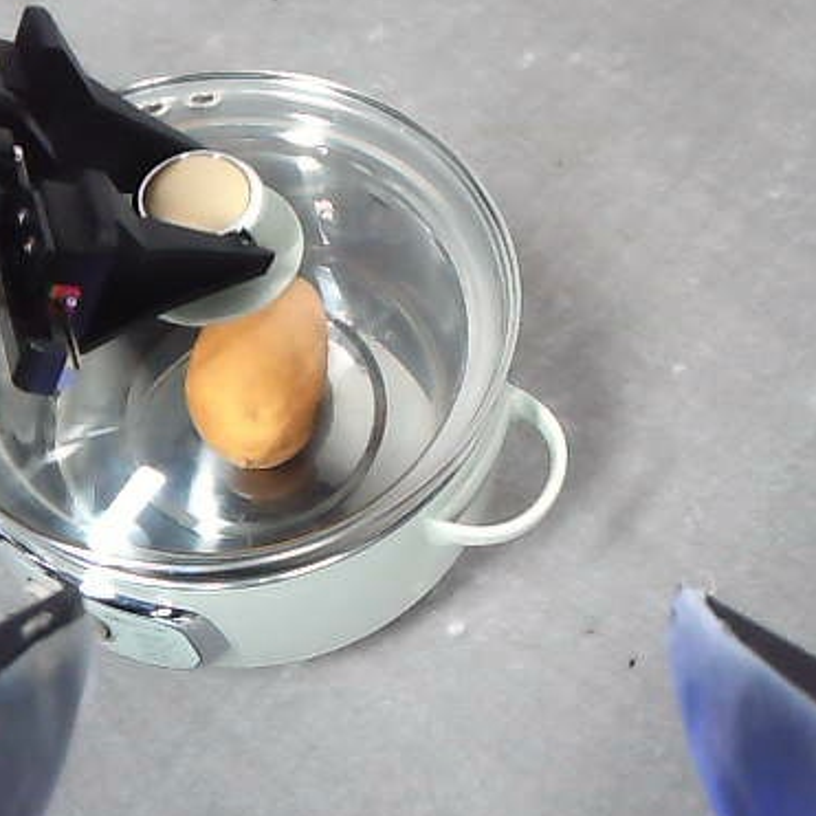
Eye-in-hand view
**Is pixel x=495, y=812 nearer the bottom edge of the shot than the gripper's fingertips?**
yes

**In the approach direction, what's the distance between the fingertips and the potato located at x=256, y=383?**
about 11.6 inches

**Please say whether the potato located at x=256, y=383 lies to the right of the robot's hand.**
no

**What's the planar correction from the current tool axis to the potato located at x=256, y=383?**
left by 2.1 inches, down by 2.7 inches

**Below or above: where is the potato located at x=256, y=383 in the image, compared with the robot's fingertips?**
above

